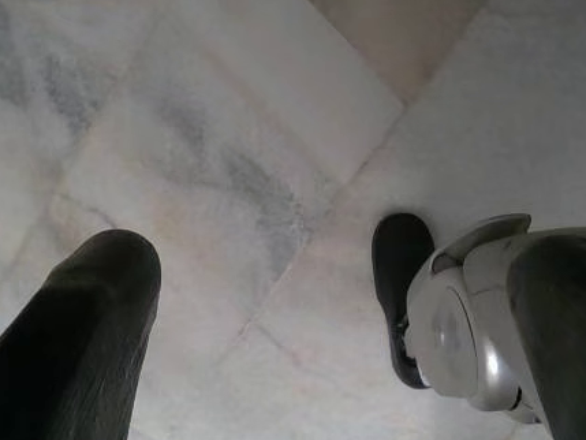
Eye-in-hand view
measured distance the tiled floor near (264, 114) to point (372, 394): 331 mm.
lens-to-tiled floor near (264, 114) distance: 605 mm.
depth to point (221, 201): 615 mm.
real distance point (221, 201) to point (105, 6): 247 mm.
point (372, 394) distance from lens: 614 mm.
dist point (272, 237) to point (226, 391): 185 mm.
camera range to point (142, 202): 623 mm.
